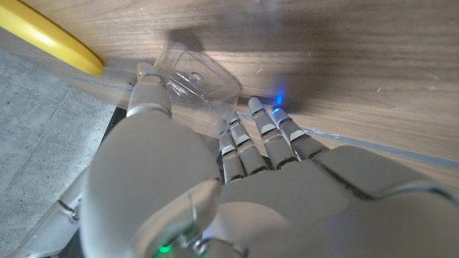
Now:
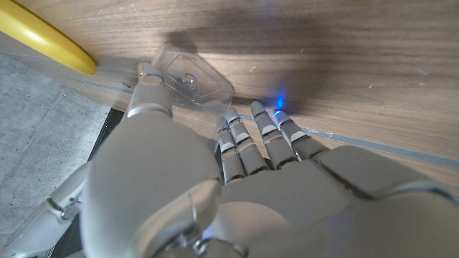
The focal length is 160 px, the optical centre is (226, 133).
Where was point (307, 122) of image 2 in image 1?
[313, 124]
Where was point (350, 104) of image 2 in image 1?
[357, 107]
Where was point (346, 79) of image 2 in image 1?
[354, 83]
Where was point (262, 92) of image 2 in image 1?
[269, 93]
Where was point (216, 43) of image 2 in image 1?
[223, 46]
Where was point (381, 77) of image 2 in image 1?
[390, 80]
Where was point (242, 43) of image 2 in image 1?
[250, 46]
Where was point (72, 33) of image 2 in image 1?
[81, 35]
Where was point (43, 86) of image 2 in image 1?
[51, 85]
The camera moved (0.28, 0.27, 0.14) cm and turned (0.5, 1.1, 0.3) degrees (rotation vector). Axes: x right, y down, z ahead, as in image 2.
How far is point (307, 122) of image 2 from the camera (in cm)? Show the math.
Same point in image 1: (313, 124)
Lens distortion: small
Without the rotation = (313, 124) rotated by (-0.5, -1.1, -0.3) degrees = (309, 125)
Disparity in y = 125 - 122 = 3 px, too small to triangulate
Depth ≈ 17.9 cm
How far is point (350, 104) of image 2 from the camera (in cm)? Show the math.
Same point in image 1: (357, 107)
Lens distortion: small
Without the rotation = (357, 107) rotated by (-0.5, -1.1, -0.3) degrees = (352, 108)
Disparity in y = 108 - 104 = 4 px, too small to triangulate
Depth ≈ 13.1 cm
